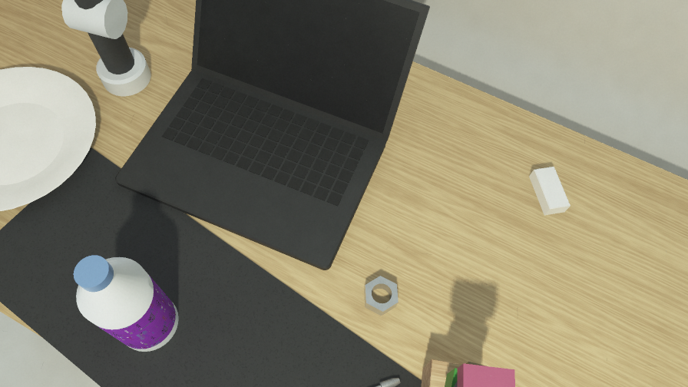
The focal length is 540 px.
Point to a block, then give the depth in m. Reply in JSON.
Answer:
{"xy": [549, 190], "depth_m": 0.721}

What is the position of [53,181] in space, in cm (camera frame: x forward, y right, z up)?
(70.1, -37.7, 1.5)

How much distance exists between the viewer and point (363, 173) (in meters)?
0.730

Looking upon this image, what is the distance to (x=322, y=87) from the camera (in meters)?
0.745

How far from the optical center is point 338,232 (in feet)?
2.261

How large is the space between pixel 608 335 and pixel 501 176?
0.242 meters

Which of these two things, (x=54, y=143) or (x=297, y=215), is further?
(x=54, y=143)

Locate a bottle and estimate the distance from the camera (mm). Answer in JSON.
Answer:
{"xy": [124, 302], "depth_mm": 505}

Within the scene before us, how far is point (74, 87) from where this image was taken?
767mm

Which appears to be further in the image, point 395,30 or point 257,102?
point 257,102

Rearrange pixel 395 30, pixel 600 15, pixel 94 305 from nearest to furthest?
pixel 94 305 < pixel 395 30 < pixel 600 15

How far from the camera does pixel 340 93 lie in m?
0.741

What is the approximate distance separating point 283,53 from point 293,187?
0.186 meters

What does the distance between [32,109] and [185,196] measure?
0.274 meters

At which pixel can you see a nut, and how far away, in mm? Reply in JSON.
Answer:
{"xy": [384, 286], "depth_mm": 660}

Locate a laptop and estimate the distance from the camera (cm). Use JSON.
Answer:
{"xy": [281, 118], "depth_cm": 76.5}

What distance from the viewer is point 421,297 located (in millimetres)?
670

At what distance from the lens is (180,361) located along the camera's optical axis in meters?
0.620

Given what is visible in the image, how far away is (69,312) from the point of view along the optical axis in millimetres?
641

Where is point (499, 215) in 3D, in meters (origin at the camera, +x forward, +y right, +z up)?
(0.726, 0.209, -0.029)

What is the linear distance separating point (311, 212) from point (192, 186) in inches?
6.34
